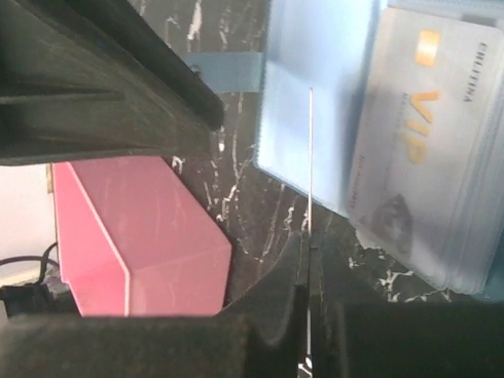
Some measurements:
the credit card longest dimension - 9 cm
